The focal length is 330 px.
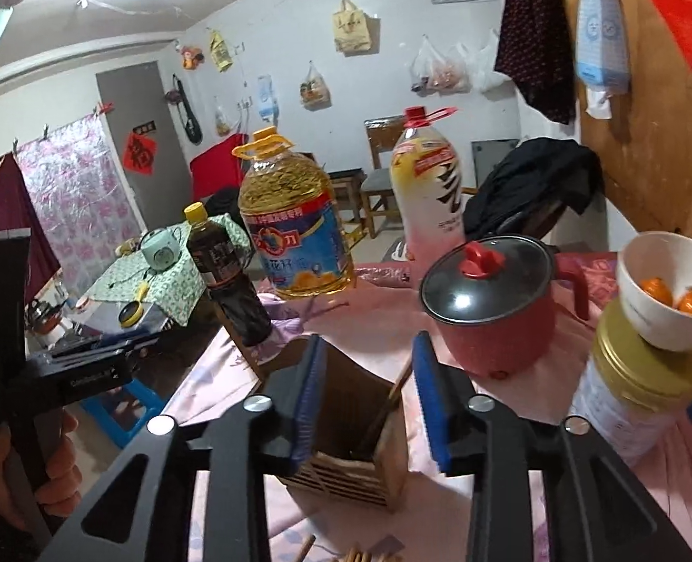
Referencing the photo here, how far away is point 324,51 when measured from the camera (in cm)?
200.4

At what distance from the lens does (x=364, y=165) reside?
8.175 ft

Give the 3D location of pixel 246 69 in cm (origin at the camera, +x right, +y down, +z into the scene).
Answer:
(-88.7, -176.7, 223.7)

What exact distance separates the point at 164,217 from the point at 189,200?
370 mm

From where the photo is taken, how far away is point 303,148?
2546 millimetres

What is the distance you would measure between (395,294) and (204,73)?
296.9cm

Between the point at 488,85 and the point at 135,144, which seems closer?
the point at 488,85

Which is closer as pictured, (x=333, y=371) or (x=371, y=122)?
(x=333, y=371)

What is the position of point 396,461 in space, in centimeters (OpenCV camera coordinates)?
(4.2, 16.2, 25.6)

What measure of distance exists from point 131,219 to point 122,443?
6.071 feet

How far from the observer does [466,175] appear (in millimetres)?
2291

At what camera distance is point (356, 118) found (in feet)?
7.459

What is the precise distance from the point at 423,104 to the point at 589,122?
1.592 metres

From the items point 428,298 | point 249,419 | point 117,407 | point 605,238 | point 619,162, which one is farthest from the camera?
point 117,407

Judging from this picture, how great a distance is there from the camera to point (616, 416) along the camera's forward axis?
0.587ft

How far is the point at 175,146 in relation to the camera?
266.7 centimetres

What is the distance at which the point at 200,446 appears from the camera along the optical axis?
73mm

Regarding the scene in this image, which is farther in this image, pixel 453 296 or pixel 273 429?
pixel 453 296

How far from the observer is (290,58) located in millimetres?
2094

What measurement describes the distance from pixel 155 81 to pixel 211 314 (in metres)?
2.315

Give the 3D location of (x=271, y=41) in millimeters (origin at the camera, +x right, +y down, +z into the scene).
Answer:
(-643, -1901, 2040)

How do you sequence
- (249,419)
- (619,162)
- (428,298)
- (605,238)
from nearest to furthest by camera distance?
(249,419) → (428,298) → (619,162) → (605,238)

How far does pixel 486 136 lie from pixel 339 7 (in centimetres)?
148.8
